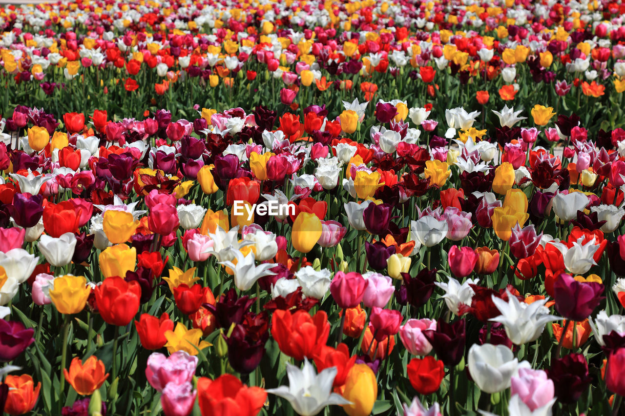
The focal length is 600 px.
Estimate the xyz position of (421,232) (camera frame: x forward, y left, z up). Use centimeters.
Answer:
(236, -43, -10)

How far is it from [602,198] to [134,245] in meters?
2.30

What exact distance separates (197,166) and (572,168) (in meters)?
2.16

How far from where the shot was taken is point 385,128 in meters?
4.36

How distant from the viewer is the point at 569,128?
4148mm

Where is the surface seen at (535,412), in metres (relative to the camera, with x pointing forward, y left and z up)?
(1.28, -0.48, -0.44)

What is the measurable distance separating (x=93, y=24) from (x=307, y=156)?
861cm

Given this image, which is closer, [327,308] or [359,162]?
[327,308]

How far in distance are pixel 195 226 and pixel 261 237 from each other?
0.51 meters

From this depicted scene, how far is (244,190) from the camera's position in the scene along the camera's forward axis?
260 cm

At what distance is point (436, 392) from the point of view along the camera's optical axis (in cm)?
182

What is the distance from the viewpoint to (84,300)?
1.68m

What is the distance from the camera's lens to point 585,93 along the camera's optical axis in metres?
5.46

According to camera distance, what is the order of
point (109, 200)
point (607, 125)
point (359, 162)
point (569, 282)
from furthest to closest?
point (607, 125), point (359, 162), point (109, 200), point (569, 282)

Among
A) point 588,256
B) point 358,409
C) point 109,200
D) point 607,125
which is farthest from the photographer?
point 607,125

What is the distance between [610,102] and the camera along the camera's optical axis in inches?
247

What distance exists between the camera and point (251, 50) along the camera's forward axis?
7664mm

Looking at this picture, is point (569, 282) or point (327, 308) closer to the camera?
point (569, 282)

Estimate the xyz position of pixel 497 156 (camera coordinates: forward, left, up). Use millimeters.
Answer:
(4125, -1266, 350)

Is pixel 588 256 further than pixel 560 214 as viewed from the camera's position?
No

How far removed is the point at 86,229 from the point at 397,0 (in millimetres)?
12468

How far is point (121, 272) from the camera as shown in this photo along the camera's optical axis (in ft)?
6.23

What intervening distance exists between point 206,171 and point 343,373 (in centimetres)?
173
